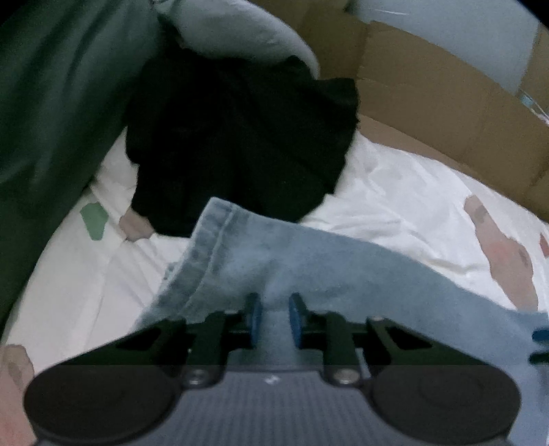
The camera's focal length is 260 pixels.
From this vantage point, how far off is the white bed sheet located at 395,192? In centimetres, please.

Maybe 30.7 centimetres.

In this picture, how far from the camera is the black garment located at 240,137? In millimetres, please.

I'd estimate 229 millimetres.

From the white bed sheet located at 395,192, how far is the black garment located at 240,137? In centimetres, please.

roughly 21.3 centimetres

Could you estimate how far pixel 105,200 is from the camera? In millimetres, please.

228 millimetres from the camera.

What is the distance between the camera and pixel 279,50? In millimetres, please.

Roughly 230 millimetres.

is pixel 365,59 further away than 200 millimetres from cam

Yes

